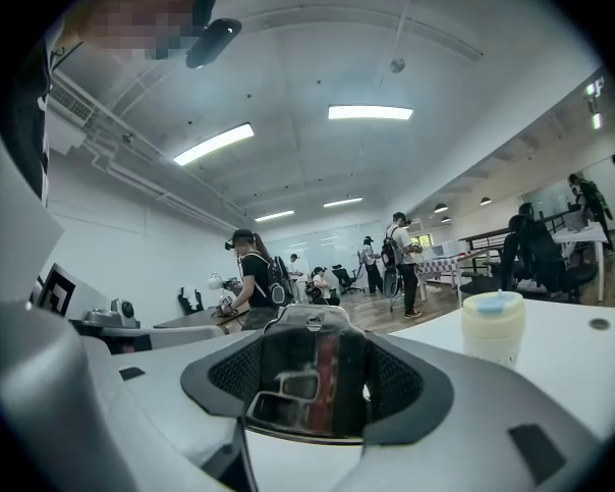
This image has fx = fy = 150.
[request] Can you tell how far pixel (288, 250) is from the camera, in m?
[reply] 5.315 m
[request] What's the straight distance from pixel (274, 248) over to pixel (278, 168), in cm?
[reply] 271.8 cm
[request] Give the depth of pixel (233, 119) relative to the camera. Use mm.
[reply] 1997 mm
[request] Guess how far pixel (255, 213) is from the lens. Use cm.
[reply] 524.9 cm
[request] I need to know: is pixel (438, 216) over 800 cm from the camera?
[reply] no
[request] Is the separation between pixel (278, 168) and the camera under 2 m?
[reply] no
